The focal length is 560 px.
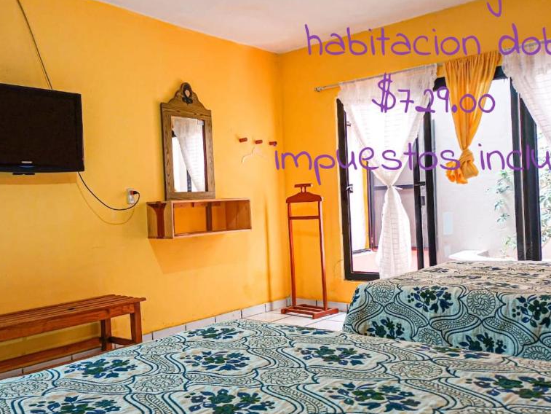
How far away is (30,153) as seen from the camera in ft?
11.1

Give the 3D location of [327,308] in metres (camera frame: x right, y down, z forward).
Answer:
(0.49, 0.95, 5.24)

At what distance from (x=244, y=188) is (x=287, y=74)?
128 cm

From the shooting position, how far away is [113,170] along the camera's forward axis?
4.04m

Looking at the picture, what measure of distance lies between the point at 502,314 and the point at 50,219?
108 inches

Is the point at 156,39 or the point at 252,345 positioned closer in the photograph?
the point at 252,345

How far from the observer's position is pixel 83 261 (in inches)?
149

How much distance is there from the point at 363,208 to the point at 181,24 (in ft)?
7.62

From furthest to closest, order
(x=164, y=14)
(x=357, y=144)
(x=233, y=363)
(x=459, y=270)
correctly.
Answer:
(x=357, y=144) > (x=164, y=14) > (x=459, y=270) > (x=233, y=363)

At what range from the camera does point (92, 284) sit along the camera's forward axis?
12.6 ft

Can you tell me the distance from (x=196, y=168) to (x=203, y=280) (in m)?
0.94

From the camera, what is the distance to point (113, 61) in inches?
160

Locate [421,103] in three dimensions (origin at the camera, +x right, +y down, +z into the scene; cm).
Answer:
(120, -85, 469)

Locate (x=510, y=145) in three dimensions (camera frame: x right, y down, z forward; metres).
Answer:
(1.81, -0.47, 4.43)

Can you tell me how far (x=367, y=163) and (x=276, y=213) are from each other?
104 cm

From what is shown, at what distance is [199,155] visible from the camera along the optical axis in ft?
15.3

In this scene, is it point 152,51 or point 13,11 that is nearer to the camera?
point 13,11

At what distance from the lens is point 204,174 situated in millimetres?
4696

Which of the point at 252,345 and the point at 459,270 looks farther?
the point at 459,270

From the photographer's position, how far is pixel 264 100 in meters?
5.42

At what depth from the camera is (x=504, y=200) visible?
4482mm

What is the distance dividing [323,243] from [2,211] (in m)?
2.89

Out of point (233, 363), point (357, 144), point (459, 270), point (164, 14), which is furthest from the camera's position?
point (357, 144)
